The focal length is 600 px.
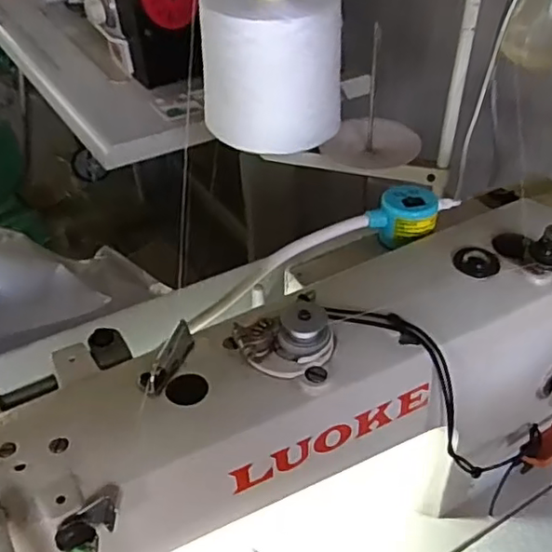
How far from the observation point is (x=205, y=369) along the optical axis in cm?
31.6

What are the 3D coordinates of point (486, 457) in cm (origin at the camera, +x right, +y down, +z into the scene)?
(16.8, 14.5, 45.5)

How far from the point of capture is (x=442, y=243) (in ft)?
1.339

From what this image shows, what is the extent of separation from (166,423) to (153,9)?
0.899 metres

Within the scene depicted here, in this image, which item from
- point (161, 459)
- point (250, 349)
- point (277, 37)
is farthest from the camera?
point (277, 37)

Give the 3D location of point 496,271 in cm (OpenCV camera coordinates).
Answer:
(14.1, -0.2, 37.8)

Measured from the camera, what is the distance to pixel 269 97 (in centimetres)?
72.1

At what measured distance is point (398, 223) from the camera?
423 mm

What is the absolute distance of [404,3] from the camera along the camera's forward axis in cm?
114.8

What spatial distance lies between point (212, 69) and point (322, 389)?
0.538m

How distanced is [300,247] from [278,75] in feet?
1.097

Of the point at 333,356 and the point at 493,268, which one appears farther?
the point at 493,268

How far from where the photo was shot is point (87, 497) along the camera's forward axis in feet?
0.866

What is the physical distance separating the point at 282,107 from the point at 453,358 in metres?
0.465

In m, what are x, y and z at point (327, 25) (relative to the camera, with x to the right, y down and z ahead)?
(0.059, -0.269, 0.702)

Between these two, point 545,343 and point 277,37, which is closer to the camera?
point 545,343

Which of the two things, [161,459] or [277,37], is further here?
[277,37]

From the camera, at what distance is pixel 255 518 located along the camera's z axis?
483 mm

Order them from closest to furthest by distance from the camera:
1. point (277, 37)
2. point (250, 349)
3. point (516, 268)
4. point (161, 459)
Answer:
1. point (161, 459)
2. point (250, 349)
3. point (516, 268)
4. point (277, 37)

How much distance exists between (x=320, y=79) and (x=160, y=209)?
161.7 cm

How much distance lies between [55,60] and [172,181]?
993mm

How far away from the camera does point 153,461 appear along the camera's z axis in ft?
0.904

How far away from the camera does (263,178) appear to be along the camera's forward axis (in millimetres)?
1392
